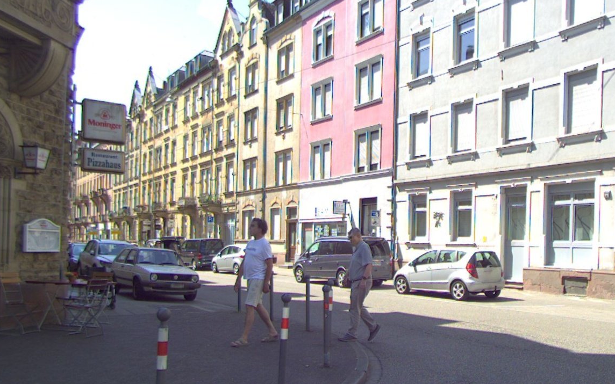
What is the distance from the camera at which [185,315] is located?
10.4 metres

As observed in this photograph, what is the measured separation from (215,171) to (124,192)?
2779 cm

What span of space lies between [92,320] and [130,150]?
6022 centimetres

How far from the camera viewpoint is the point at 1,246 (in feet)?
29.3

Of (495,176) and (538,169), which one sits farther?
(495,176)

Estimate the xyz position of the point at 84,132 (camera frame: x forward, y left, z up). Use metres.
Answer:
(10.90, 4.30, 1.07)

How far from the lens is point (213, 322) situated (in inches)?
378

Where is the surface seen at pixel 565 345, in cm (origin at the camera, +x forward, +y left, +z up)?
(759, -395, -224)

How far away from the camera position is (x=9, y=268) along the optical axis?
8.86 m

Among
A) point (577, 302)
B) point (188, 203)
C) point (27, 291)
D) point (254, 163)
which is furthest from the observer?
point (188, 203)

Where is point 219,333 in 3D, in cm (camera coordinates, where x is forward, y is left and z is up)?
(855, 141, -219)

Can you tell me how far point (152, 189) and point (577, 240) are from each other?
48.9 meters

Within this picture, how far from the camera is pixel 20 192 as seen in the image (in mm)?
9292

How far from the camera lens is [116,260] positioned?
16.2 meters

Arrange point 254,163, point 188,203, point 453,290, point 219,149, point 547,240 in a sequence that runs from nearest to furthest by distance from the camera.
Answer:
point 453,290
point 547,240
point 254,163
point 219,149
point 188,203

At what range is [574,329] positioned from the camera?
909cm

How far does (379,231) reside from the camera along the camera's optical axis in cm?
2556

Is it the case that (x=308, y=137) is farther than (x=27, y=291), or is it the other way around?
(x=308, y=137)

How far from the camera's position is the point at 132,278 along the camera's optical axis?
14.7m

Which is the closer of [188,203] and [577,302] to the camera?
[577,302]

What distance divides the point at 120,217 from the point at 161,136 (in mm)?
17881

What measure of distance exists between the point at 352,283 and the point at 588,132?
12.4 m

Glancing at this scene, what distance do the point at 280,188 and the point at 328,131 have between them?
19.6 ft
